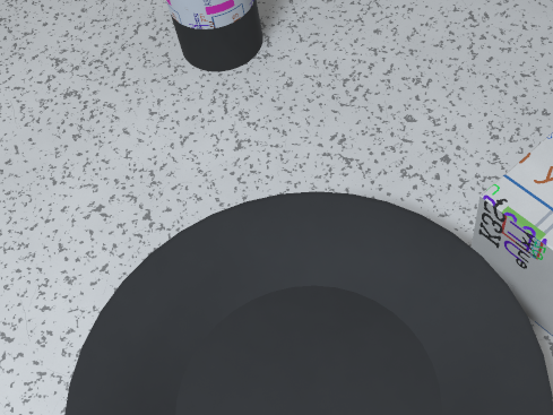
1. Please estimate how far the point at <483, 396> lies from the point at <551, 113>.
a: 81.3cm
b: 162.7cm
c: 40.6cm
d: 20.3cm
d
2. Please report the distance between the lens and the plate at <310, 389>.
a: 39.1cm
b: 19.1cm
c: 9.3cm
a
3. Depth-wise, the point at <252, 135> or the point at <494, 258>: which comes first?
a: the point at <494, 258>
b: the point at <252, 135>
a
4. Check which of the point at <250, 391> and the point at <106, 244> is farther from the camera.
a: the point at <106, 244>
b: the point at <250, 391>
a
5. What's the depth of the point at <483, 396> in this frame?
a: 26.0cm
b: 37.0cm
b
